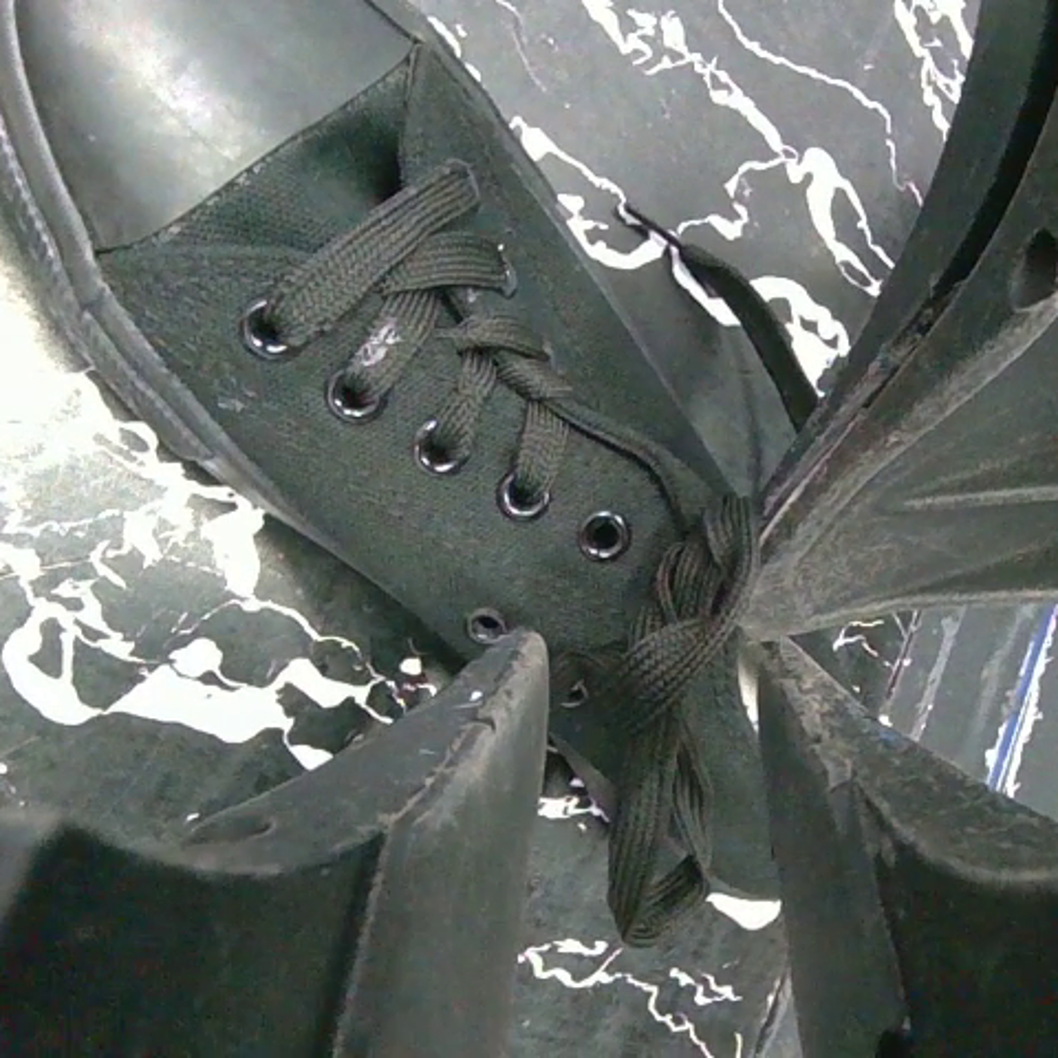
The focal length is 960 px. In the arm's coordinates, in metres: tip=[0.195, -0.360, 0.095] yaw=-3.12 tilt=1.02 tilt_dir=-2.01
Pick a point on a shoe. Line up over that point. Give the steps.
Shoe: at (327, 296)
Where the gripper would land: (558, 635)
Gap right in the image: about -0.041 m
Gap up in the image: about 0.055 m
Image right, in the arm's axes = (cos(yaw), sin(yaw)) = (cos(-3.12), sin(-3.12)) = (-1.000, -0.022)
Image up, in the arm's axes = (-sin(yaw), cos(yaw)) = (0.022, -1.000)
Move = gap right * image right + gap up * image up = -0.041 * (-1.000, -0.022) + 0.055 * (0.022, -1.000) = (0.042, -0.054) m
New position = tip + move = (0.195, -0.360) + (0.042, -0.054) = (0.237, -0.414) m
Length of the move = sqrt(0.042^2 + (-0.054)^2) = 0.068 m
Already lined up (within 0.02 m)? 0.068 >= 0.02, so no
